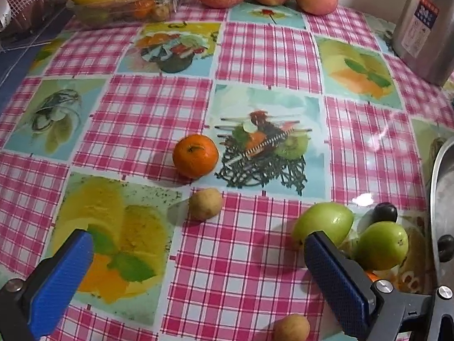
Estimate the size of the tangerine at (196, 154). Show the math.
Real span ~ 3.7 cm
Opposite edges: (174, 166), (216, 145)
Apparent span = sqrt((216 - 174)**2 + (166 - 145)**2) = 47 px
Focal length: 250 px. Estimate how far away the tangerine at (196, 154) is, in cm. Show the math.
Depth = focal length * real span / apparent span = 250 * 3.7 / 47 = 19.7 cm
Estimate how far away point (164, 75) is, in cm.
27.9
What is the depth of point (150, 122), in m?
0.25
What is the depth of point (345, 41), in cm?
29.7
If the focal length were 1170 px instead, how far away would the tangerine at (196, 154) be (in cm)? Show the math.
Depth = focal length * real span / apparent span = 1170 * 3.7 / 47 = 92.1 cm
